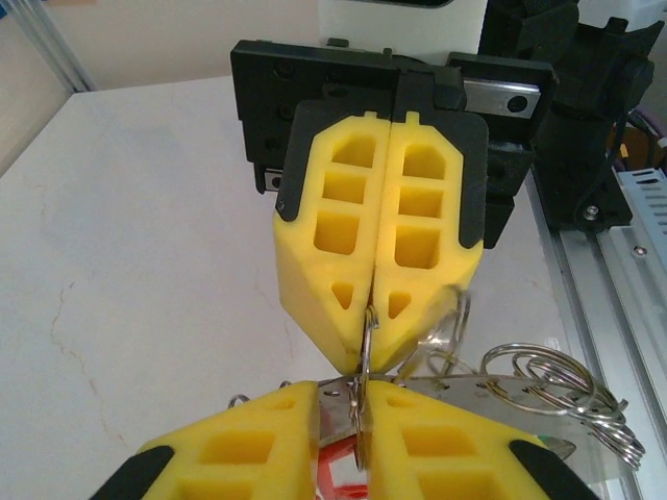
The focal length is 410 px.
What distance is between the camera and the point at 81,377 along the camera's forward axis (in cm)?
36.4

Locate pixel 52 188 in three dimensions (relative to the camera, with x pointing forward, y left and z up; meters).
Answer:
(0.552, 0.383, 0.084)

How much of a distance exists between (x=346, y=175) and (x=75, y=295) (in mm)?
429

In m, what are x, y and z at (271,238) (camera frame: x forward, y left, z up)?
(0.430, 0.065, 0.012)

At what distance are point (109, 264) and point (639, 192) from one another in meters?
0.55

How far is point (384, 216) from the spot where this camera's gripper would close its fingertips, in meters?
0.04

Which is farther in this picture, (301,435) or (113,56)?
(113,56)

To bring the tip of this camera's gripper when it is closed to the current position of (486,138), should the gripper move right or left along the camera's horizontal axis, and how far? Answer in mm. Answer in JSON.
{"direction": "right", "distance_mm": 38}

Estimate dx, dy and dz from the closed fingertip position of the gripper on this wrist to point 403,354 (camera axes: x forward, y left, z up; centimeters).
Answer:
(0.2, -1.5, 1.0)

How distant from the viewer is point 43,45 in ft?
2.27

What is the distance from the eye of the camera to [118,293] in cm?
41.8

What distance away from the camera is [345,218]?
9.8cm

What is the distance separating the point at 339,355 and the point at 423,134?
60 mm

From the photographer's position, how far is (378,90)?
121 mm

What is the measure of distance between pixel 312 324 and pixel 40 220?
1.823ft

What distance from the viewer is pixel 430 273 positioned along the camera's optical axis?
92mm

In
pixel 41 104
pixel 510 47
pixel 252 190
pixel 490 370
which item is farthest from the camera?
pixel 41 104

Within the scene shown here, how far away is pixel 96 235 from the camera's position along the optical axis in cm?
47.8

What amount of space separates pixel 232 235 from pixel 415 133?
0.36 metres

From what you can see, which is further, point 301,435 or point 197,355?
point 197,355

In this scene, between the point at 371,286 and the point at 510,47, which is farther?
the point at 510,47

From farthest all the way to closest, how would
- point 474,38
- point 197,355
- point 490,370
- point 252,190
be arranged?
point 252,190, point 197,355, point 490,370, point 474,38

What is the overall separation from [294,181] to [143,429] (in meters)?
0.31

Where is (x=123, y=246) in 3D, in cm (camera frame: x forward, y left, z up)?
(45.9, 23.7, 0.3)

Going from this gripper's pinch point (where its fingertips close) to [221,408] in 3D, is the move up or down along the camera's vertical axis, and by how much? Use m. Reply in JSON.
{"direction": "down", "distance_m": 0.092}

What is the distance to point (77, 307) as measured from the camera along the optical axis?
1.361 ft

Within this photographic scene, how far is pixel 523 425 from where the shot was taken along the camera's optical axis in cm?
11.2
